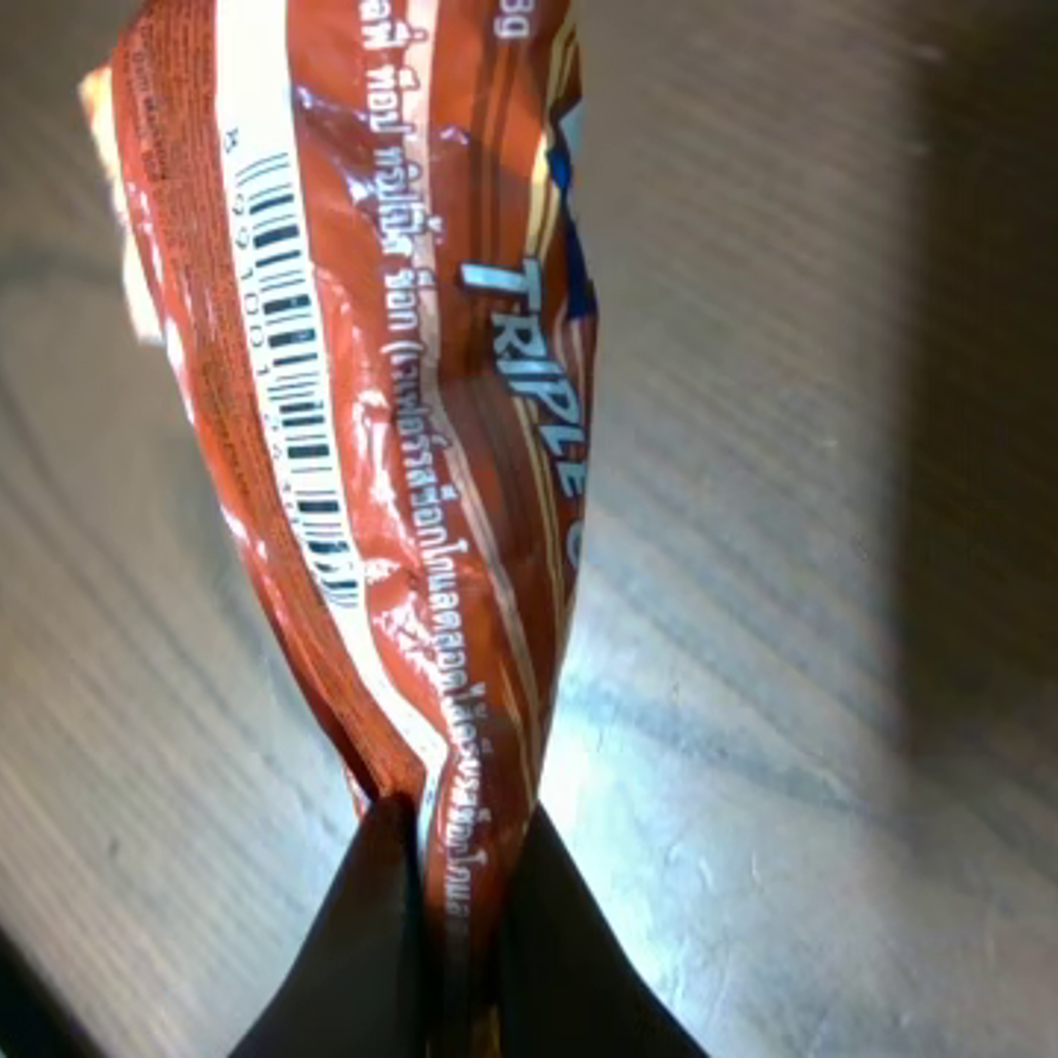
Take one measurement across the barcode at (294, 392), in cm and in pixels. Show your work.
Real size: about 3.4 cm
Opposite edges: (256, 160), (330, 604)
Apparent size = sqrt((330 - 256)^2 + (604 - 160)^2) = 450 px
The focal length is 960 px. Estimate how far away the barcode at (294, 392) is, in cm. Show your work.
Depth = focal length * real size / apparent size = 960 * 3.4 / 450 = 7.3 cm
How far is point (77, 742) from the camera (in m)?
0.284
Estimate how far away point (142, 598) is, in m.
0.271
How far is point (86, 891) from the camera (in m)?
0.283
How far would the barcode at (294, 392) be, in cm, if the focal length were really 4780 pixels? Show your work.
Depth = focal length * real size / apparent size = 4780 * 3.4 / 450 = 36.1 cm
